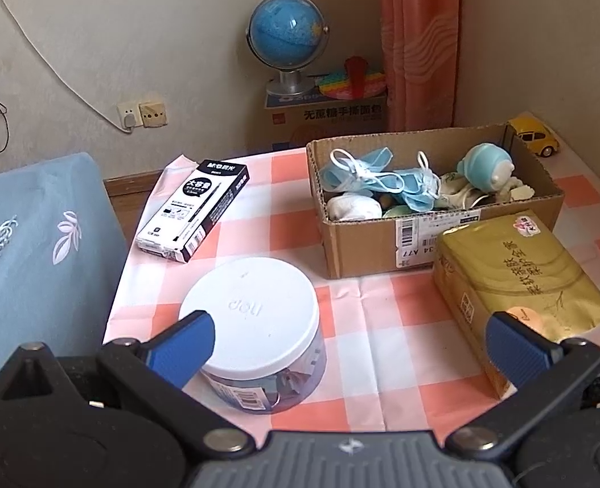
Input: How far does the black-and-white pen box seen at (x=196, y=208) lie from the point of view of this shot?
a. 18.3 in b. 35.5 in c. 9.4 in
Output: a. 18.3 in
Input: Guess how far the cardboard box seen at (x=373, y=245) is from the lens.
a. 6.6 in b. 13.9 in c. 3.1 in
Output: b. 13.9 in
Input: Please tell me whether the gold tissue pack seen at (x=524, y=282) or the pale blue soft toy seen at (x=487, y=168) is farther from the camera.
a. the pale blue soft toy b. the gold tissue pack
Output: a. the pale blue soft toy
